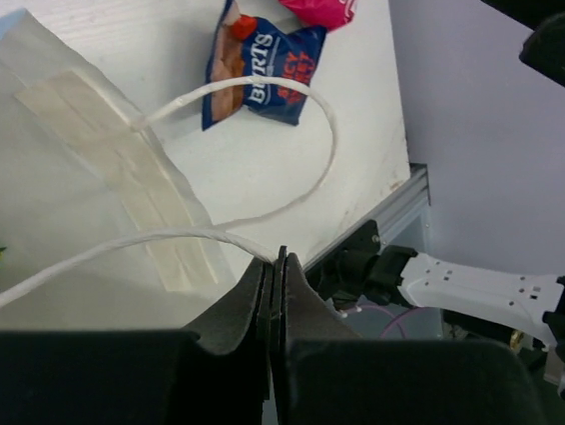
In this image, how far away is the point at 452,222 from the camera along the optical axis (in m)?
0.832

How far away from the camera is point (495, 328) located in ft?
3.035

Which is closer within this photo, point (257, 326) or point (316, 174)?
point (257, 326)

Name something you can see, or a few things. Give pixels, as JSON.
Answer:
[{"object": "white string handle", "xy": [200, 236]}]

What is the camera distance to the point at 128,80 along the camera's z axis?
1.295 feet

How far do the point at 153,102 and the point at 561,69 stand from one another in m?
0.379

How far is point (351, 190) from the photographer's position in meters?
0.671

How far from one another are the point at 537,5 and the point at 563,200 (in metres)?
0.606

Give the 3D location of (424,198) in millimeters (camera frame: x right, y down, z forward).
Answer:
(309, -30, 833)

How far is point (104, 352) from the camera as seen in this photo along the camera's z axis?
0.110 ft

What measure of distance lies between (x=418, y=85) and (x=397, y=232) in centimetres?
28.8

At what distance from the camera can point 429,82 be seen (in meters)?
0.708

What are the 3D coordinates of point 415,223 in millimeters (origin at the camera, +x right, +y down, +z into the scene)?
(288, 24, 829)

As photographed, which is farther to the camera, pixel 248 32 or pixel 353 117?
pixel 353 117

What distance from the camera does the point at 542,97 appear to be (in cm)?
59.1

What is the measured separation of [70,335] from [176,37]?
0.442 meters

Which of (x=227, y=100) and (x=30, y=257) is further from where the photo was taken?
(x=227, y=100)

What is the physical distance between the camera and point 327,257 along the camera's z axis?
0.641 metres
